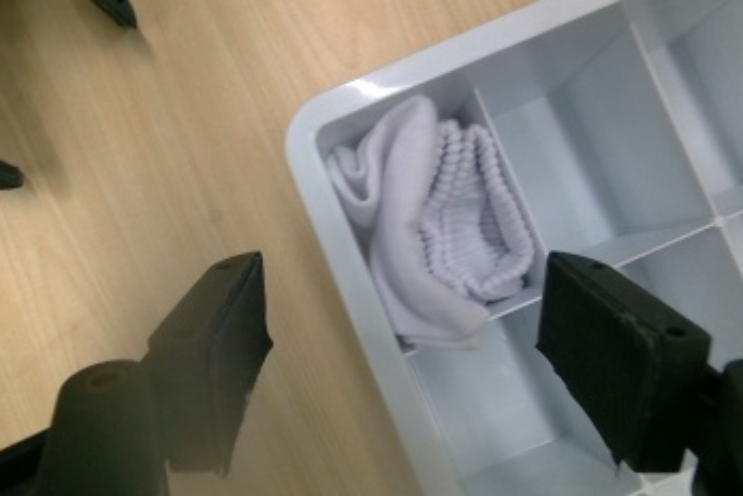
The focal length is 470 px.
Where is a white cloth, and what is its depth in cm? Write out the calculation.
Pixel: (421, 187)
Endpoints: (391, 111), (479, 324)
Apparent span = sqrt((479 - 391)**2 + (324 - 111)**2) = 230 px
True span ~ 7.3 cm
Depth = focal length * true span / apparent span = 470 * 7.3 / 230 = 14.9 cm
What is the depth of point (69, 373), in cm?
21.6
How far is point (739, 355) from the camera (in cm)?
18.0
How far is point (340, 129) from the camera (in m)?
0.145
